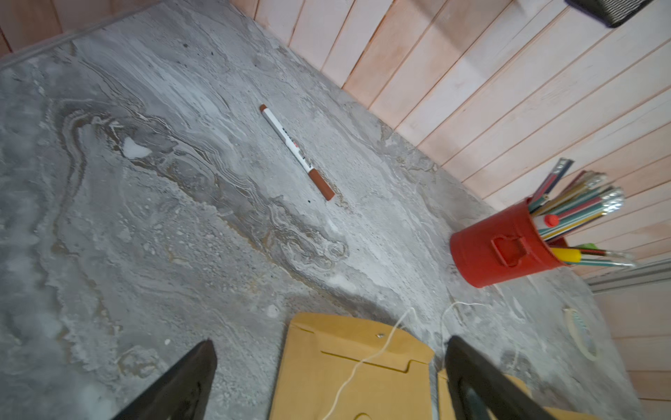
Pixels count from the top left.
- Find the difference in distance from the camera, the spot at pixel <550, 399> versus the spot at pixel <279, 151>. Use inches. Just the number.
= 2.4
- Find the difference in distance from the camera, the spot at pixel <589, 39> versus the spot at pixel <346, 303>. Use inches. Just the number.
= 3.8
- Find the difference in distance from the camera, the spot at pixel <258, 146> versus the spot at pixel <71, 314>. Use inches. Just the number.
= 5.1
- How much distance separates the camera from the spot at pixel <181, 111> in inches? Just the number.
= 9.6
